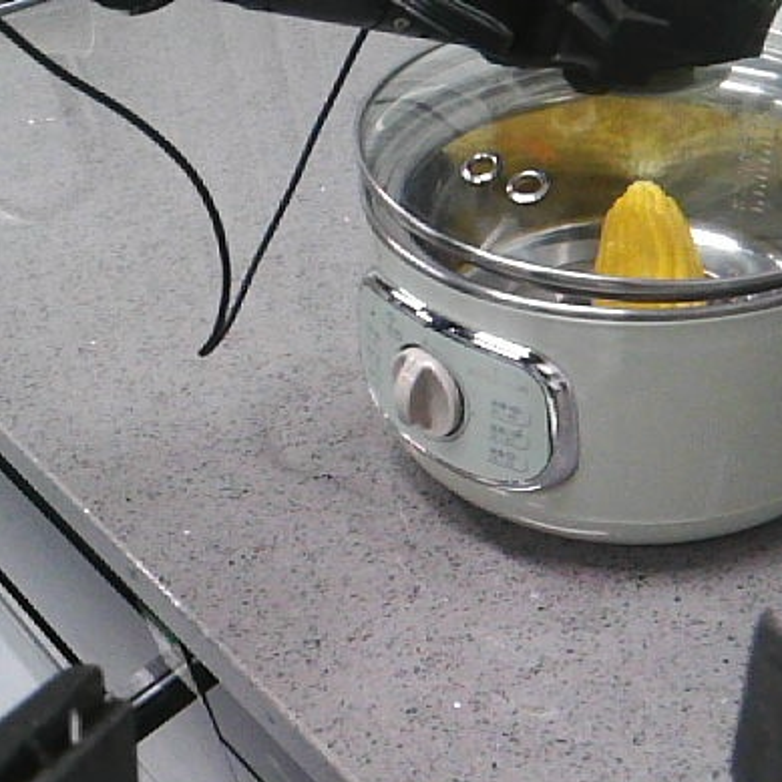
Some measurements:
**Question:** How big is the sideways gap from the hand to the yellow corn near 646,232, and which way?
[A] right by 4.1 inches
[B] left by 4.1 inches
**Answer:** A

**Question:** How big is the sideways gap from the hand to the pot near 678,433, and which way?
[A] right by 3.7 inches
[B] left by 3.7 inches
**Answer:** A

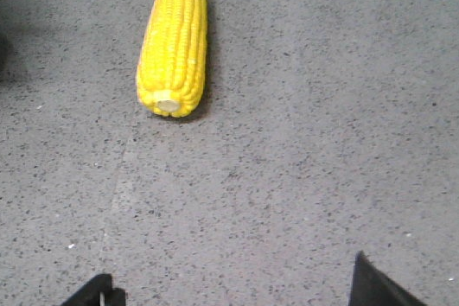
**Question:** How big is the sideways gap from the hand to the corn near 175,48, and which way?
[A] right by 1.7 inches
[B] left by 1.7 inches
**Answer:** B

